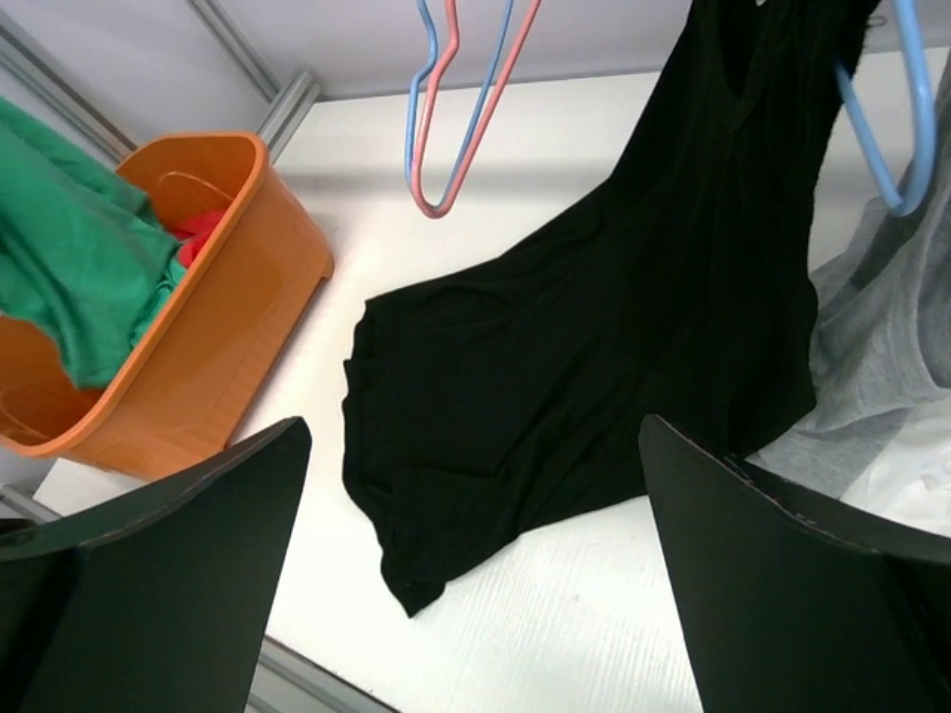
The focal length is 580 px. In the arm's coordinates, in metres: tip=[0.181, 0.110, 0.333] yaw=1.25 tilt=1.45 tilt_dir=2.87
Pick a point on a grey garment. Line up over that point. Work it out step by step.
Grey garment: pixel (880, 355)
Spot straight below the gripper: (647, 618)
Gap right in the picture ≈ 0.152 m
Gap up in the picture ≈ 0.097 m
Picture right, in the arm's axes = (cos(yaw), sin(yaw)) = (cos(1.25), sin(1.25)) = (0.315, 0.949)
Picture up, in the arm's axes = (-sin(yaw), cos(yaw)) = (-0.949, 0.315)
Move = gap right × picture right + gap up × picture up = 0.152 × (0.315, 0.949) + 0.097 × (-0.949, 0.315) = (-0.044, 0.175) m
New position = tip + move = (0.181, 0.110) + (-0.044, 0.175) = (0.137, 0.285) m
Length of the move = √((-0.044)² + 0.175²) = 0.180 m
Already lined up (within 0.02 m)? 0.180 ≥ 0.02, so no
